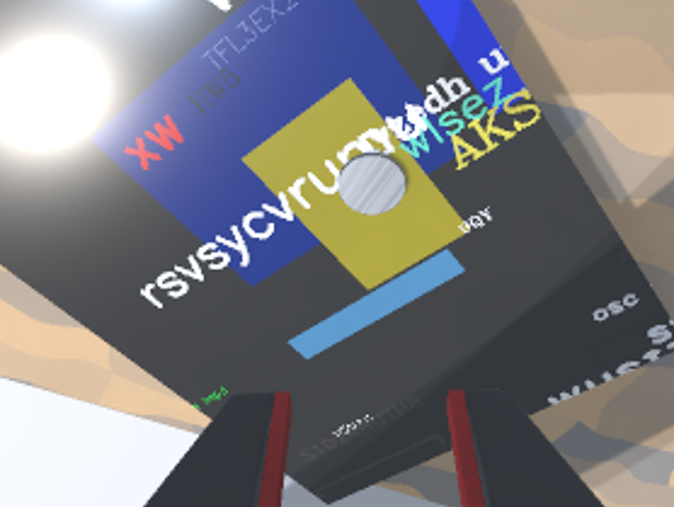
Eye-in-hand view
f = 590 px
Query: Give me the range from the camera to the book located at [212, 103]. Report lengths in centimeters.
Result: 15.4
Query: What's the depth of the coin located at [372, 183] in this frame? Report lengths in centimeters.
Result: 16.3
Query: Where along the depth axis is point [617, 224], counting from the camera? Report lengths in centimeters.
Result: 18.3
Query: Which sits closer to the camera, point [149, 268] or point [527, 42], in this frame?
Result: point [527, 42]
